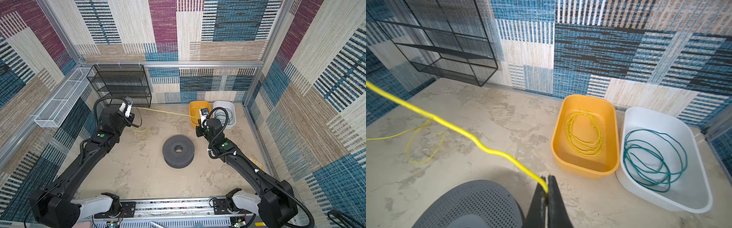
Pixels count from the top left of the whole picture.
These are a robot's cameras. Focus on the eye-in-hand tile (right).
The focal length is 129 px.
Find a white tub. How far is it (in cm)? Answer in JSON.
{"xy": [690, 187], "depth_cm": 28.0}
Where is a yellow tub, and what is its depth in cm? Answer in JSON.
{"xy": [579, 167], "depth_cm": 28.5}
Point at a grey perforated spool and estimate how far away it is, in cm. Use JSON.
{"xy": [476, 203], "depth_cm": 24.2}
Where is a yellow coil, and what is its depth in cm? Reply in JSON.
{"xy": [584, 150], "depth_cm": 37.6}
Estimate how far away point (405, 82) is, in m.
0.592
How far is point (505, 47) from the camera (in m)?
0.505
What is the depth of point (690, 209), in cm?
23.4
